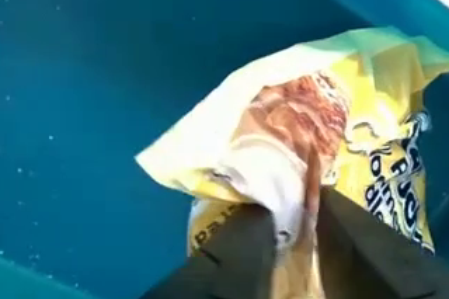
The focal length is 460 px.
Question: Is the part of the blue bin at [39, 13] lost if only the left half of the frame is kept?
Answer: No

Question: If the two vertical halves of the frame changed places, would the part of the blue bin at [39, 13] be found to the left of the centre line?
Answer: No

